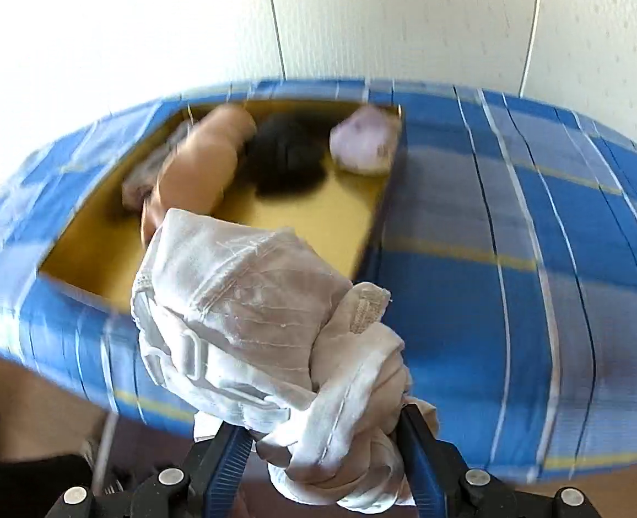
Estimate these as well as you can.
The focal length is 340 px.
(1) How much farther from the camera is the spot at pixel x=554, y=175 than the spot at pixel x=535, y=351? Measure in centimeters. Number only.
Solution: 12.0
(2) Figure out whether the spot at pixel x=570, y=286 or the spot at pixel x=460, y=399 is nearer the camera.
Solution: spot at pixel x=460, y=399
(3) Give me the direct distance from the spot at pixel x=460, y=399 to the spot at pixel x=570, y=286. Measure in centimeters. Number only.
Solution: 14.2
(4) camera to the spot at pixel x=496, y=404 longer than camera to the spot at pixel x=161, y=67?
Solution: no
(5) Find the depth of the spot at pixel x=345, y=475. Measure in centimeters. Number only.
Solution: 8.5
